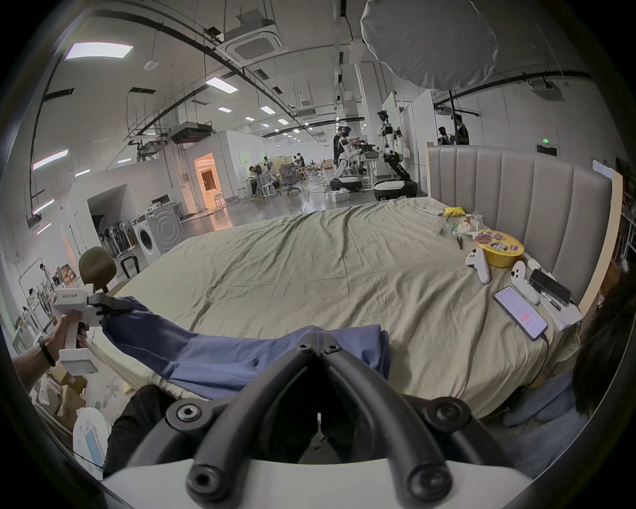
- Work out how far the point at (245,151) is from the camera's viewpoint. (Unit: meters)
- Close to 6.723 m.
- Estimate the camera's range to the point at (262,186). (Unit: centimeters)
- About 595.4 cm from the camera.
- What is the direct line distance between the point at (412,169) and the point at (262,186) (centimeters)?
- About 470.5 cm, straight-line.
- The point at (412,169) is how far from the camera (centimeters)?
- About 330.6 cm.
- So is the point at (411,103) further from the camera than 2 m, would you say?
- Yes
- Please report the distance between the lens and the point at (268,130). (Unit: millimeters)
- Roughly 6566 mm from the viewpoint.
